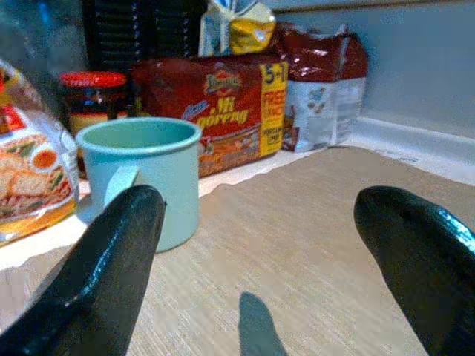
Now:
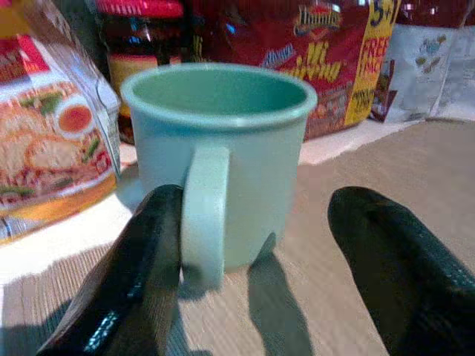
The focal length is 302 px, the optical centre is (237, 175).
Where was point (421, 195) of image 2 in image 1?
[307, 199]
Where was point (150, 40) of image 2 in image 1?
[101, 102]
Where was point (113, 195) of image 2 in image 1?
[74, 215]
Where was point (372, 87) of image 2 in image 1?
[279, 126]
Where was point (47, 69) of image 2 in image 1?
[25, 126]
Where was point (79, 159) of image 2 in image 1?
[47, 188]
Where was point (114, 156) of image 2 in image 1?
[74, 186]
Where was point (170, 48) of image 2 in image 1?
[117, 107]
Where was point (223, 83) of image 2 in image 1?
[149, 129]
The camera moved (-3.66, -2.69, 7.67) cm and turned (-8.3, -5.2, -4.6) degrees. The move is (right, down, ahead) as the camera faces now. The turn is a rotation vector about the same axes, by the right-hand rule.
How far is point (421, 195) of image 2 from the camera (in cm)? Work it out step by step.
Same point in image 1: (307, 199)
Lens distortion: small
Corrected for the turn = (307, 199) rotated by (8.3, 5.2, 4.6) degrees = (336, 162)
Disparity in x = 336 − 421 = -85 px
Pixels from centre = 336 − 237 = 99 px
Depth = (focal length × move right − pixels from centre × move ahead) / disparity = (302 × (-3.66) − 99 × 7.67) / (-85) = (-1105.32 − 759.33) / (-85) = -1864.65 / (-85) = 21.9 cm
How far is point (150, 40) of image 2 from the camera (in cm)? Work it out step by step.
Same point in image 1: (101, 102)
Lens distortion: small
Corrected for the turn = (101, 102) rotated by (8.3, 5.2, 4.6) degrees = (135, 47)
Disparity in x = 135 − 150 = -15 px
Pixels from centre = 135 − 237 = -102 px
Depth = (focal length × move right − pixels from centre × move ahead) / disparity = (302 × (-3.66) − (-102) × 7.67) / (-15) = (-1105.32 − (-782.34)) / (-15) = -322.98 / (-15) = 21.5 cm
